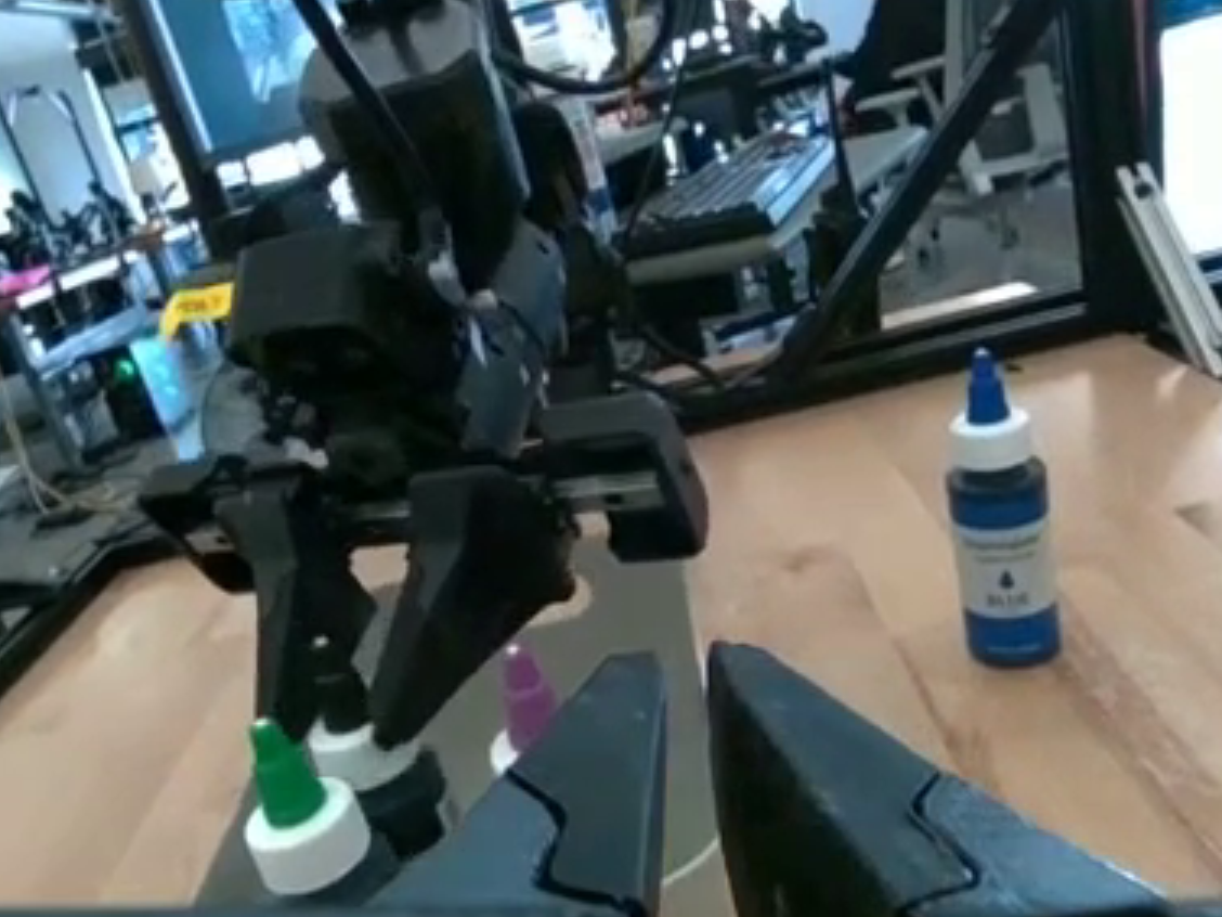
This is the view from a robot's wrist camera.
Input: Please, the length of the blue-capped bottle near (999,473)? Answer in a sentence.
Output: The maximum extent of the blue-capped bottle near (999,473) is roughly 11.9 cm.
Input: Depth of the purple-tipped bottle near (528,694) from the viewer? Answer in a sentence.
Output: In this image, the depth of the purple-tipped bottle near (528,694) is roughly 28.5 cm.
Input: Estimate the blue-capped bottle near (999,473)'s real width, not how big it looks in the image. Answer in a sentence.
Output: The estimated width of the blue-capped bottle near (999,473) is 3.3 cm.
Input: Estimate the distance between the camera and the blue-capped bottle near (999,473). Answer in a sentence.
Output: Along the camera's viewing axis, the blue-capped bottle near (999,473) is 36.9 cm out.
